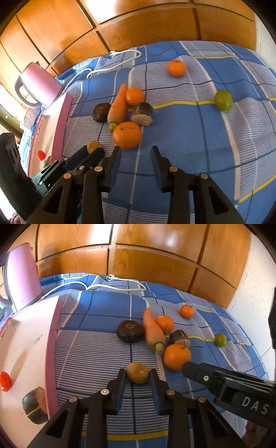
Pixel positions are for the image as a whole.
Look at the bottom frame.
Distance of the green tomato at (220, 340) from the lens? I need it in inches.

It's 8 in away.

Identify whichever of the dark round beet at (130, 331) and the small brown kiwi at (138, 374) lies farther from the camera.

The dark round beet is further away.

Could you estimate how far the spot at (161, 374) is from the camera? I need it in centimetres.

Approximately 14 cm.

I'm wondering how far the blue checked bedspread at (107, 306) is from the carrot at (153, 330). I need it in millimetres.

The distance is about 124 mm.

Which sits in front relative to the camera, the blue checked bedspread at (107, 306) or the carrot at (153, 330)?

I'd say the carrot.

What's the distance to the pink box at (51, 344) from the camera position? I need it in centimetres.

It's about 11 cm away.

